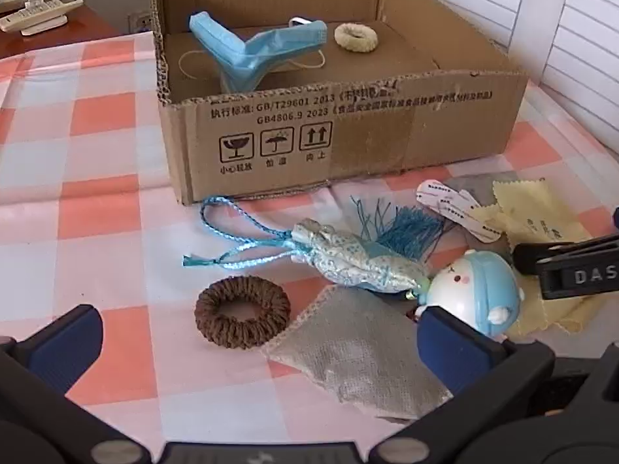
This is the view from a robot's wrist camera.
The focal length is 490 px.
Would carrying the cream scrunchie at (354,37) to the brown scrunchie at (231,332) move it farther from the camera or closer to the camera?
closer
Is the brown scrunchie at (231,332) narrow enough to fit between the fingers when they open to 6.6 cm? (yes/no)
Yes
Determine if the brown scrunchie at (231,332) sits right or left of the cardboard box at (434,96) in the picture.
left
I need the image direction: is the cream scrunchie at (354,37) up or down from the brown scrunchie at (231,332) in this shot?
up
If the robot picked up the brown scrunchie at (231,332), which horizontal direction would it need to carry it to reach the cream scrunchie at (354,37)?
right
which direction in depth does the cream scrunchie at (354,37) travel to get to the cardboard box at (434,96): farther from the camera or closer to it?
closer
